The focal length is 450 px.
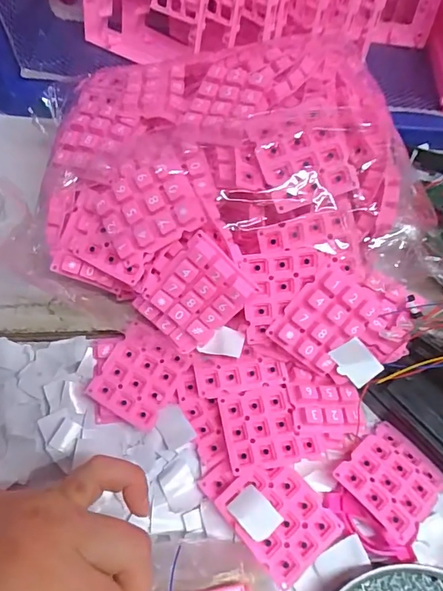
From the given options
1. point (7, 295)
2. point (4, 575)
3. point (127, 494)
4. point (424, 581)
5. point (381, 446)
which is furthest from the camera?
point (7, 295)

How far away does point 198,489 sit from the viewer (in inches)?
10.88

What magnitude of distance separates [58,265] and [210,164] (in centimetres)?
11.7

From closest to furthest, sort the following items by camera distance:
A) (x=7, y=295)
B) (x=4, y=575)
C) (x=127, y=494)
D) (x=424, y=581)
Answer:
1. (x=4, y=575)
2. (x=127, y=494)
3. (x=424, y=581)
4. (x=7, y=295)

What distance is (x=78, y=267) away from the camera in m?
0.289

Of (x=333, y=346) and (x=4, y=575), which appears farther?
(x=333, y=346)

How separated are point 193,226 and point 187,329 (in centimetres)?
6.3

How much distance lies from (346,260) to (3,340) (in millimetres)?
245

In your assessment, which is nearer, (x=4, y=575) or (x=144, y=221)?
(x=4, y=575)

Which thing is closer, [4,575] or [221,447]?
[4,575]

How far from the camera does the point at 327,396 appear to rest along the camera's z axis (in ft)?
0.946

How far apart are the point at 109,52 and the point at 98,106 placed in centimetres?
16.7

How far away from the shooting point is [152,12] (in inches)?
16.47

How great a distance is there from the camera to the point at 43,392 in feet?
0.990

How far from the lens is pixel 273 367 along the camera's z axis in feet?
0.973

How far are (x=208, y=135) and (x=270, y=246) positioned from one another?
0.079 meters

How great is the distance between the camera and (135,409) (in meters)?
0.287

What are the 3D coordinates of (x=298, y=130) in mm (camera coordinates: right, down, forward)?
(45, -97, 267)

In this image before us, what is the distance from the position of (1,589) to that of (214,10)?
43.4 centimetres

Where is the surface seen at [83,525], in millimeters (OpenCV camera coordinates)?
(-63, 104, 197)

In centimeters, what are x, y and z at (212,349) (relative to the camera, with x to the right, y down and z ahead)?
(-0.6, 3.5, 28.5)

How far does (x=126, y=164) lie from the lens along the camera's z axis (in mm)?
284

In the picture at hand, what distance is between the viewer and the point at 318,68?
11.70 inches
